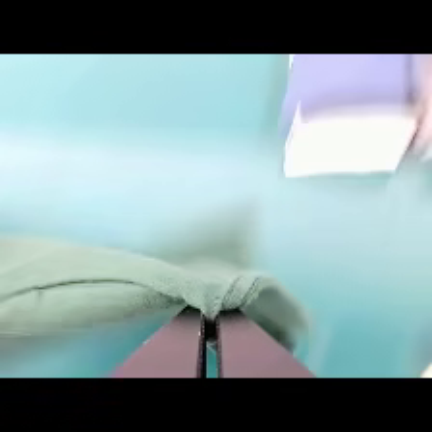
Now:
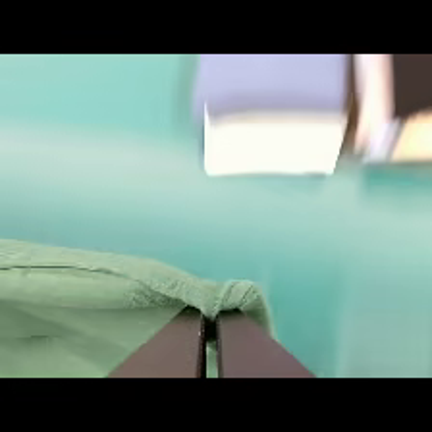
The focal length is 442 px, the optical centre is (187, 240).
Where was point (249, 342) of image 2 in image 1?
on the gripper
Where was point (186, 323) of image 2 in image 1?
on the gripper
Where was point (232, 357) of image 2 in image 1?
on the gripper
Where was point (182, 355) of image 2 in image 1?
on the gripper
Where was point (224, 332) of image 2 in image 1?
on the gripper
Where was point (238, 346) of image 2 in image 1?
on the gripper
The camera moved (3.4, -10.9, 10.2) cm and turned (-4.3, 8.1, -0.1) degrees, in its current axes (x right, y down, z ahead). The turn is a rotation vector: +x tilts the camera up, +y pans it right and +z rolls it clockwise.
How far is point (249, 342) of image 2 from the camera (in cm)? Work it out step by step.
In image 1: it moves with the camera, so can't triangulate
Depth ~ 12.3 cm
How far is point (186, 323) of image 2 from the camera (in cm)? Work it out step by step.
In image 1: it moves with the camera, so can't triangulate
Depth ~ 13.8 cm
